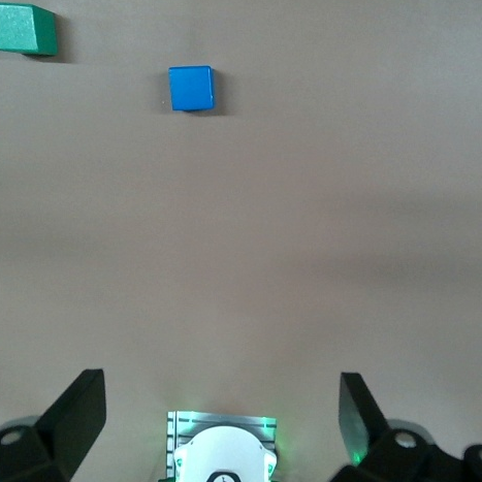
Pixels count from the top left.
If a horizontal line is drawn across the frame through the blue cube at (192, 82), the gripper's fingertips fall below it.
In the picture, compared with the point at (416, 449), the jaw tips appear higher.
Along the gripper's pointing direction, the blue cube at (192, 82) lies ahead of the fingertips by 33.8 cm.
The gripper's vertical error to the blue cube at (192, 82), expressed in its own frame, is 20.6 cm up.
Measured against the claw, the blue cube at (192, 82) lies left.
